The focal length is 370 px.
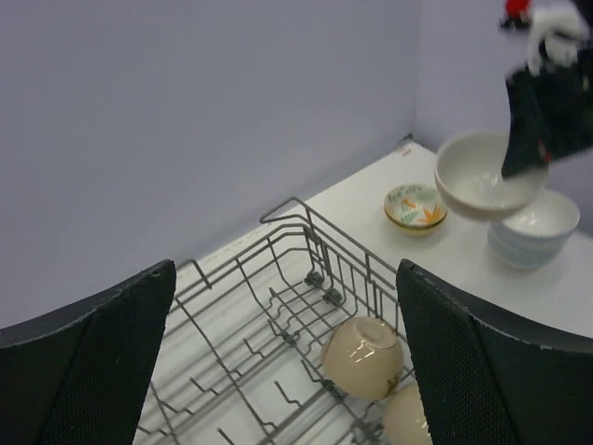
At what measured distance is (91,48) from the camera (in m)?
0.505

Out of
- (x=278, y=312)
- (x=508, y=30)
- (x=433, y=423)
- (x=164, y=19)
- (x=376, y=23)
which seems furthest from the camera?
(x=376, y=23)

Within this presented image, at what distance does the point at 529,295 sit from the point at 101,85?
76.1 centimetres

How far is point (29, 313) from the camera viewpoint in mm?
664

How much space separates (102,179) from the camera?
0.608m

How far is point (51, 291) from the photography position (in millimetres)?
665

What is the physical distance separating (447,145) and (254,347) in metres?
0.441

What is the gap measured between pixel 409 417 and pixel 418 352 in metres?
0.355

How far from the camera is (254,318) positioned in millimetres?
661

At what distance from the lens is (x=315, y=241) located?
23.57 inches

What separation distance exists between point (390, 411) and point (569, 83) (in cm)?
39.3

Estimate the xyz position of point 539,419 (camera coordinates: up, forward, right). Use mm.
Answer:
(-35, 63, 43)

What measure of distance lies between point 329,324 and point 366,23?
0.588 meters

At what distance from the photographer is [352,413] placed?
511mm

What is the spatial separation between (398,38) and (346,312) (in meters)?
0.599

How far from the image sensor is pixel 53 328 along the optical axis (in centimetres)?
8.0

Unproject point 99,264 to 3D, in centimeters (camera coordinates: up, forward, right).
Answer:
(-8.0, 68.8, -37.2)

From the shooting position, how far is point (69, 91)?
20.38 inches

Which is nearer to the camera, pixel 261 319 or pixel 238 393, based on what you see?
pixel 238 393

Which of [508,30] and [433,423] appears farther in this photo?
[508,30]

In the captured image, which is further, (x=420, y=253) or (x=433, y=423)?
(x=420, y=253)

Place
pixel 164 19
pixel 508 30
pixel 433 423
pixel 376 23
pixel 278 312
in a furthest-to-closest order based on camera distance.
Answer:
pixel 376 23
pixel 278 312
pixel 164 19
pixel 508 30
pixel 433 423

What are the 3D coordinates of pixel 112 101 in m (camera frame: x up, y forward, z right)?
(0.184, 0.554, -0.279)
